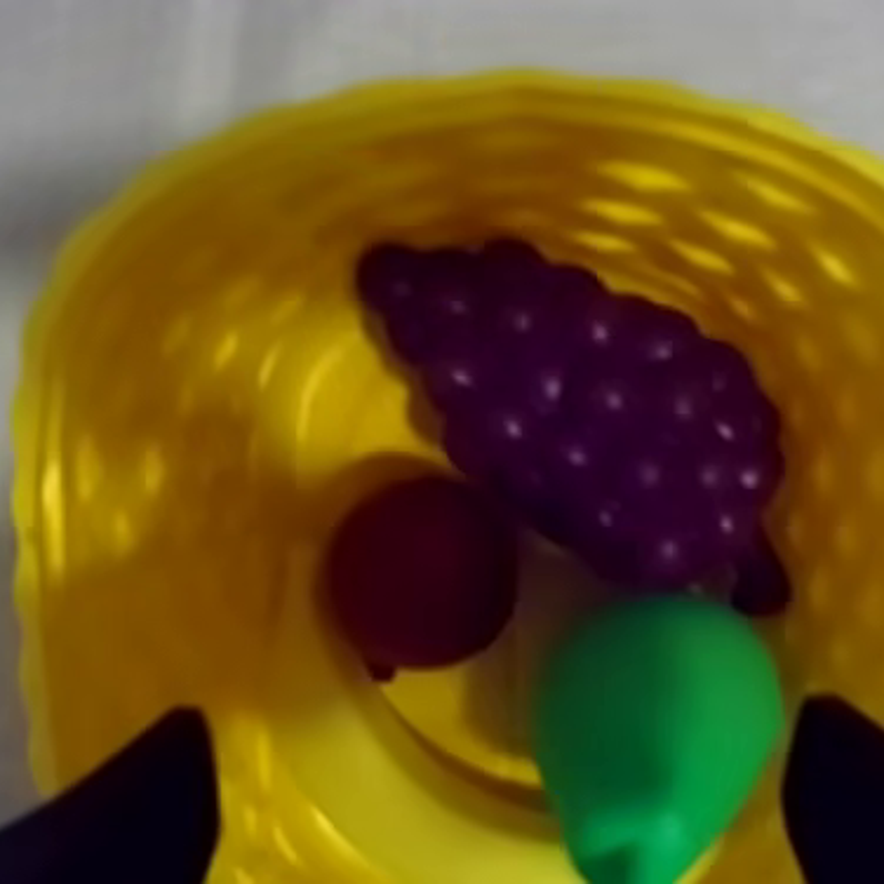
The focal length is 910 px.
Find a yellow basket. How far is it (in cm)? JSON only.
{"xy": [95, 424], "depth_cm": 17.6}
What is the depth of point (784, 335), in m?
0.20
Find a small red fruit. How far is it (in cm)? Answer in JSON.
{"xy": [419, 574], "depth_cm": 23.4}
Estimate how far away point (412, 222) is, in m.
0.21
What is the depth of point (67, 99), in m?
0.26
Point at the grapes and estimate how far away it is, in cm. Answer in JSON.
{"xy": [588, 424], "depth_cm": 22.1}
